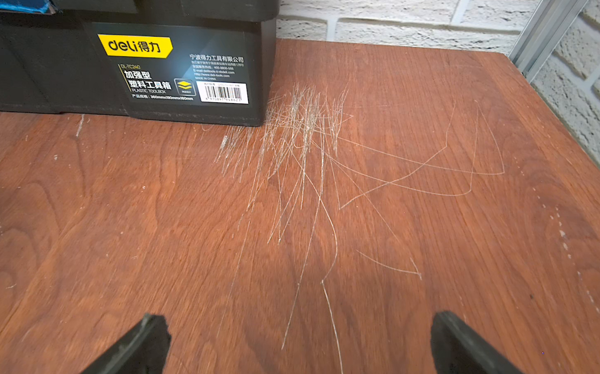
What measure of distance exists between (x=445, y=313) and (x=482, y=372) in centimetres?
2.2

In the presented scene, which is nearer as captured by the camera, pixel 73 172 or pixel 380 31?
pixel 73 172

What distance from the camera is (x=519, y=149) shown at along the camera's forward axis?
27.0 centimetres

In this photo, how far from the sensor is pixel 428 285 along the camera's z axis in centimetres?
18.7

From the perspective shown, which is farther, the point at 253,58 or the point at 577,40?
the point at 577,40

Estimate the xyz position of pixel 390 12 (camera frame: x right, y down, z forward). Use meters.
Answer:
(0.133, -0.240, 0.394)

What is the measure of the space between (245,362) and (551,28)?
535 millimetres

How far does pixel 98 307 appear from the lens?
0.561 ft

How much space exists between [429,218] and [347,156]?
0.275 ft

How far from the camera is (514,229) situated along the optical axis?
0.217 meters

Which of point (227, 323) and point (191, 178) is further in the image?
point (191, 178)

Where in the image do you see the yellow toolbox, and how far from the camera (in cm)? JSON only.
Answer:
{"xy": [97, 58], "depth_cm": 22.2}

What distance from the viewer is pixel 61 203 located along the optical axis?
0.211 metres

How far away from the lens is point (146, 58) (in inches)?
8.69

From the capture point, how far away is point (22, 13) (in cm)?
19.4

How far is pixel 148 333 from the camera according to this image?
0.088 m

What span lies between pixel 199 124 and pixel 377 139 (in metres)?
0.172

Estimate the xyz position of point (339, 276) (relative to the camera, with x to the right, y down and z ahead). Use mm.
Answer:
(26, 56, 188)
